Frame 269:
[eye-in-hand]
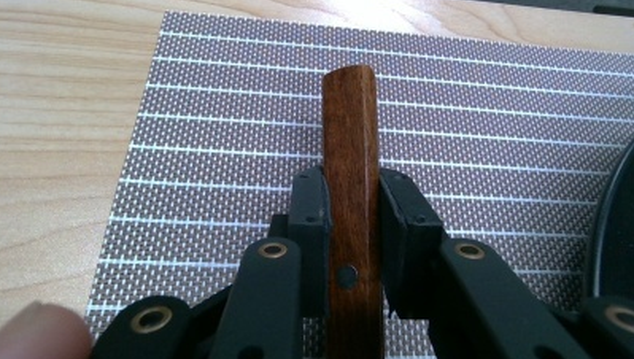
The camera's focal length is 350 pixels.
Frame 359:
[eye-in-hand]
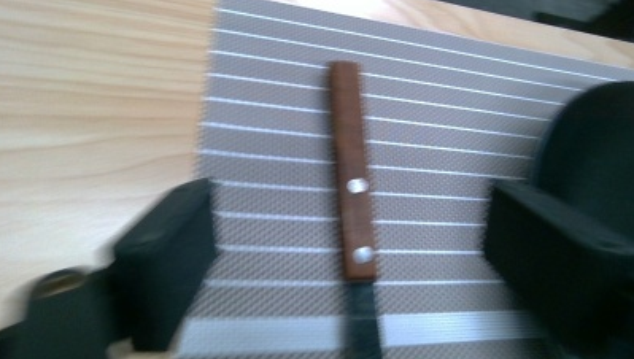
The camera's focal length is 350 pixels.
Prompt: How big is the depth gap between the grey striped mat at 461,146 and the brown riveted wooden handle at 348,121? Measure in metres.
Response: About 0.023 m further away.

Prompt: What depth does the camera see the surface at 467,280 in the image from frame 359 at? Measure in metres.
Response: That's 0.148 m.

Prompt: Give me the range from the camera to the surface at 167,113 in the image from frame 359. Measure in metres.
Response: The camera is 0.143 m from the surface at 167,113 in the image from frame 359.

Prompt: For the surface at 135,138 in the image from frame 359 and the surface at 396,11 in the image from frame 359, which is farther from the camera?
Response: The surface at 396,11 in the image from frame 359 is farther.

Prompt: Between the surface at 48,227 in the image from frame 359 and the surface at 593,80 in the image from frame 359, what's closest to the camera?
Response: The surface at 48,227 in the image from frame 359 is closest.

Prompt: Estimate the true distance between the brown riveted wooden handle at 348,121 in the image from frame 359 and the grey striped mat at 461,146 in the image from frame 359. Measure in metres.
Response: About 0.064 m.

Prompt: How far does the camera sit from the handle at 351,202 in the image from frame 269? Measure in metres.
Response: Around 0.087 m.

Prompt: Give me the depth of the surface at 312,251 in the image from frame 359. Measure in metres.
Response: Roughly 0.137 m from the viewpoint.

